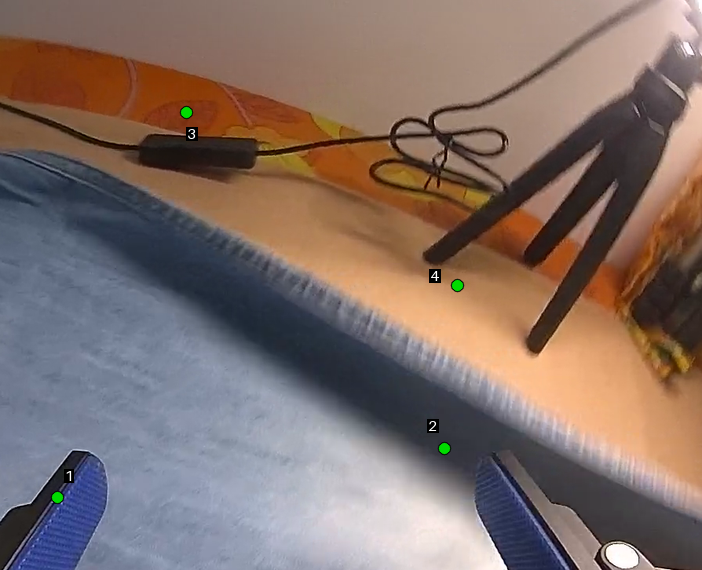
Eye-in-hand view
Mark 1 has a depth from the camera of 7.8 cm.
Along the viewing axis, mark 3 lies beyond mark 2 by 7.8 cm.
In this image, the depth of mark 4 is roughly 29.6 cm.
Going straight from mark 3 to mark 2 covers 25.9 cm.
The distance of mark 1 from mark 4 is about 25.5 cm.
